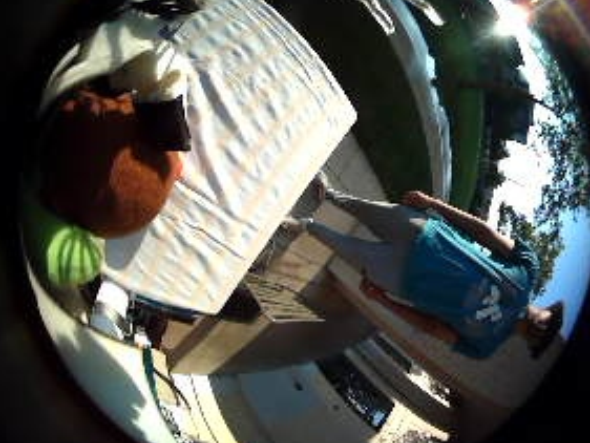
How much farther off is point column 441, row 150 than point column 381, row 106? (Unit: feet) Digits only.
3.5
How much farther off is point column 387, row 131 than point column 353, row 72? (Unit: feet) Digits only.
1.5
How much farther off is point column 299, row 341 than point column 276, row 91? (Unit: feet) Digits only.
7.0
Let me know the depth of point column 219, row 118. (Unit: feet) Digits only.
0.8
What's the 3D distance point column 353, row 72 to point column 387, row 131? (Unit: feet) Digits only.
2.5
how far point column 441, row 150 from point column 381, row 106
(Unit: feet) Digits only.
8.2
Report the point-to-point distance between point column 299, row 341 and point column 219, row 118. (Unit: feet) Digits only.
10.3
